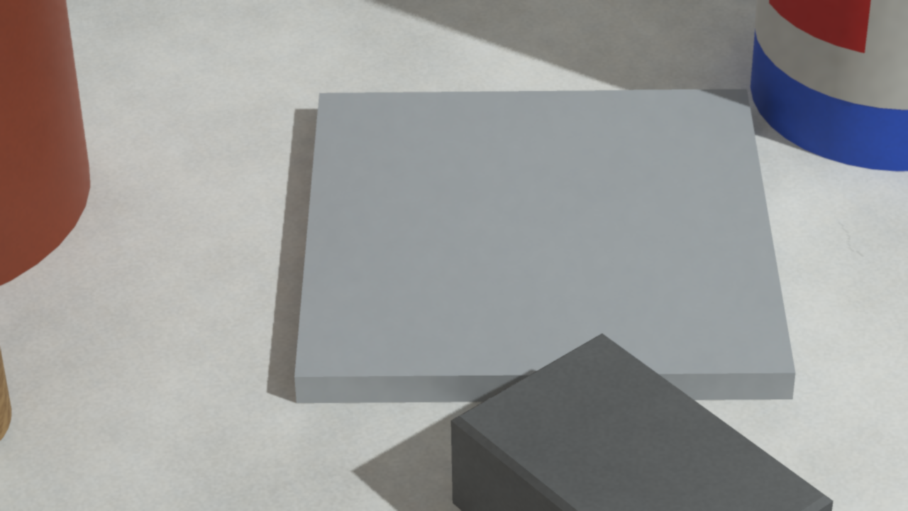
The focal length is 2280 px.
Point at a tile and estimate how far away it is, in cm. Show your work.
Position in the image: (537, 243)
Endpoints: (306, 248), (773, 244)
Span in pixels = sqrt((773 - 306)**2 + (248 - 244)**2) = 467 px
Real span ~ 8.7 cm
Distance = focal length * real span / span in pixels = 2280 * 8.7 / 467 = 42.5 cm
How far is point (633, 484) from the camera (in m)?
0.356
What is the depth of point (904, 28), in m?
0.434
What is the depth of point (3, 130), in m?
0.413
